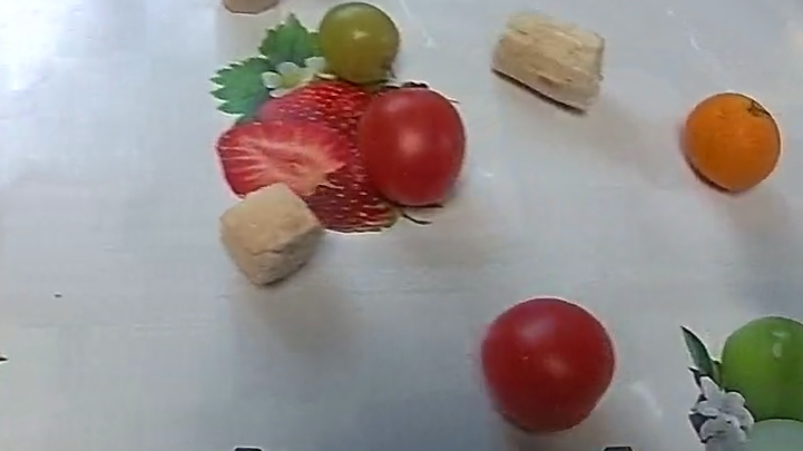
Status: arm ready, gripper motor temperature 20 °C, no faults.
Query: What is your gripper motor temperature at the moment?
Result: My gripper motor temperature is 20 °C.
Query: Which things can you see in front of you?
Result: I can see two red tomatoes, a small orange fruit, a round green fruit, pale tan chunks and printed fruit pictures.
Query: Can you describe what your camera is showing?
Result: Two red tomatoes, a small orange fruit, a green grape-like fruit and some pale tan chunks are spread over a whitish surface printed with fruit pictures.
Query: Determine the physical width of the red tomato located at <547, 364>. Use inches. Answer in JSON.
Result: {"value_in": 1.2}
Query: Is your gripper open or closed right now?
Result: It looks open, as two dark tips show spaced apart at the bottom edge of the view.
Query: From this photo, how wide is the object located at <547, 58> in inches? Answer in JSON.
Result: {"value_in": 1.5}
